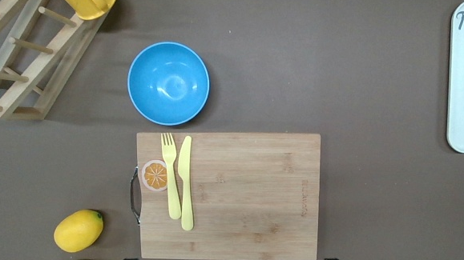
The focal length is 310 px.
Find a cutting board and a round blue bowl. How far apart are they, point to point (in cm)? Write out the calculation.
Cutting board: at (255, 181), depth ≈ 55.9 cm
Round blue bowl: at (167, 76), depth ≈ 54.0 cm
Difference across the image ≈ 23.9 cm
Depth difference = 55.9 - 54.0 = 1.9 cm
Total distance = √(difference across the image² + depth difference²) = √(23.9² + 1.9²) = 24.0 cm
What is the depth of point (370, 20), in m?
0.538
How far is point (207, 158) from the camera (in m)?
0.557
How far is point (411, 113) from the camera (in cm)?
55.4
